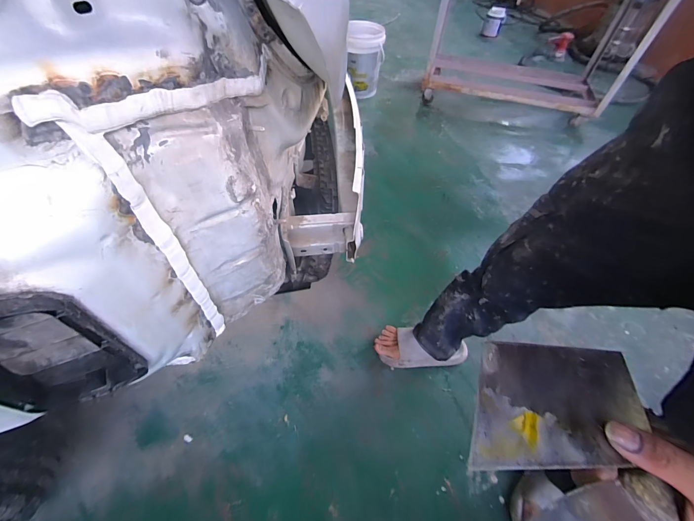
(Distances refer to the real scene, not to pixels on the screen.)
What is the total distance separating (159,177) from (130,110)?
60 mm

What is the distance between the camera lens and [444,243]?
126.2 cm

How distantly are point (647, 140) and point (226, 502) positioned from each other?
107.4 cm

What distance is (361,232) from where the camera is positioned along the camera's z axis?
0.604 metres

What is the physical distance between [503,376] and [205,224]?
0.321 metres

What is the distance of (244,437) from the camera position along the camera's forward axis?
835 mm

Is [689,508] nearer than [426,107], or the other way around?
[689,508]

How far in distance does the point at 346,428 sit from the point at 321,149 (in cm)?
88.1

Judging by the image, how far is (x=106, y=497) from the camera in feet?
2.457

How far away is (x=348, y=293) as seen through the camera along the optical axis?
3.589 feet

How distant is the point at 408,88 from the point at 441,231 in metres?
1.311

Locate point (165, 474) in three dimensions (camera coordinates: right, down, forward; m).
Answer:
(-0.457, 0.540, 0.778)

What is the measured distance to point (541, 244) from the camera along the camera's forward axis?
51.6 cm

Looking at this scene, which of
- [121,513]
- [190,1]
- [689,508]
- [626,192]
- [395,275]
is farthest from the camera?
[395,275]

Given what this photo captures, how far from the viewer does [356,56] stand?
1.816 meters

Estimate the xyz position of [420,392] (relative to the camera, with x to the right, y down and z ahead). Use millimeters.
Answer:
(217, 388, 906)

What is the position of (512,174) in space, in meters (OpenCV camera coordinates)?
(0.821, -0.423, 1.527)

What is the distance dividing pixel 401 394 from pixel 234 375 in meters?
0.501

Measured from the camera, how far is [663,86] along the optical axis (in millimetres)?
383

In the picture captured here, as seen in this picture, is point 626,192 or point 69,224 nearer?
point 69,224

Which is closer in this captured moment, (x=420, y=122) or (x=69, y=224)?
(x=69, y=224)

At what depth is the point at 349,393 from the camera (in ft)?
2.981

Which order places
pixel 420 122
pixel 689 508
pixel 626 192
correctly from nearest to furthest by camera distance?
pixel 689 508
pixel 626 192
pixel 420 122
